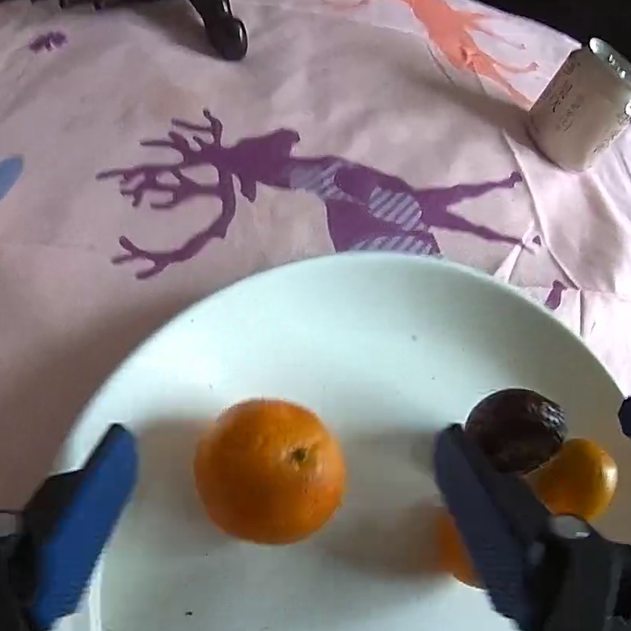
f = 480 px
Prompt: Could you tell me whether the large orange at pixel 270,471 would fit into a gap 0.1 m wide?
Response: Yes

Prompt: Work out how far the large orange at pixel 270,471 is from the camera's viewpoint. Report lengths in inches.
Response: 5.0 in

